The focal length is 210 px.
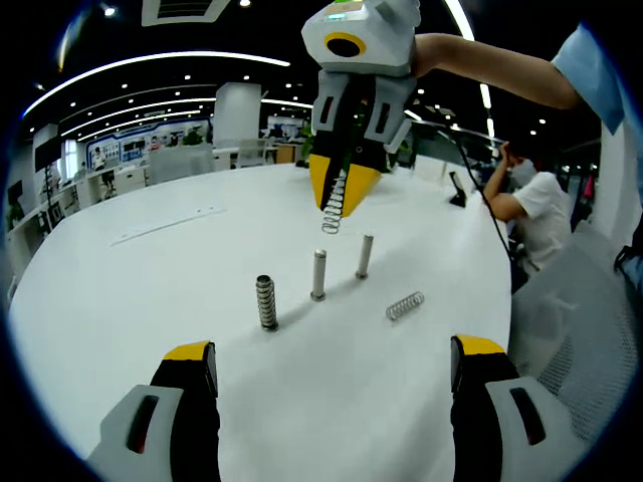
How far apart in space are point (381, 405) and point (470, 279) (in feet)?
0.846

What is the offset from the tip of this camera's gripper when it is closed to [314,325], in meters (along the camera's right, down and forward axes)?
(-0.019, 0.024, 0.086)

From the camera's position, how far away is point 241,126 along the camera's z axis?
4.119 meters

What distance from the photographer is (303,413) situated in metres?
0.119

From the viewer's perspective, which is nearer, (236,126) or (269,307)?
(269,307)

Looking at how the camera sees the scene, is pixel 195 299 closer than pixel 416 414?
No

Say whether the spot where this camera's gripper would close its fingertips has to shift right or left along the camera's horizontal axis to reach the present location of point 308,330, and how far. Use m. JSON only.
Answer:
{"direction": "left", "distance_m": 0.024}

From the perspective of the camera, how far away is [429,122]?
4.789 m

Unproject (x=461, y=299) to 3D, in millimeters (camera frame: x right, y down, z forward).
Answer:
(180, 78, 247)

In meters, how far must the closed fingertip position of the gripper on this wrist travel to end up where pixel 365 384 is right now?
0.070

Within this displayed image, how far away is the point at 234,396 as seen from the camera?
121mm

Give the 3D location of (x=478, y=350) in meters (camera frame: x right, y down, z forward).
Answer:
(0.073, 0.053, 0.076)

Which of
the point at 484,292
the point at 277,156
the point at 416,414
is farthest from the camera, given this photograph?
the point at 277,156

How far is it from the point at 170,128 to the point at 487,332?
22.708 ft

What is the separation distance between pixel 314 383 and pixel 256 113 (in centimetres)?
548.0

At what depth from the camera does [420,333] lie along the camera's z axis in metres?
0.197

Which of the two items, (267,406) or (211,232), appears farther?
(211,232)

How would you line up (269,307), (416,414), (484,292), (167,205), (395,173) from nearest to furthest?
(416,414) → (269,307) → (484,292) → (167,205) → (395,173)

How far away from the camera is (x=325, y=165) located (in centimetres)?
17.3

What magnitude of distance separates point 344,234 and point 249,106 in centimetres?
522.2

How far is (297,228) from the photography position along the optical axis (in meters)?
0.402

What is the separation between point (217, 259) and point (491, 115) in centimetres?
607.7

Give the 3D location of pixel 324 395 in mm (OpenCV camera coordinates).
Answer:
(-5, 118, 136)

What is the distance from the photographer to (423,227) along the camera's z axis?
18.62 inches

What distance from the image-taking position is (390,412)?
0.399 feet

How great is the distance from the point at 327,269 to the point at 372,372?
6.22 inches

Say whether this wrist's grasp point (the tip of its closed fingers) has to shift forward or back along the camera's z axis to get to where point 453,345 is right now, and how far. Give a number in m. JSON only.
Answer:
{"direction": "back", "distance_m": 0.019}
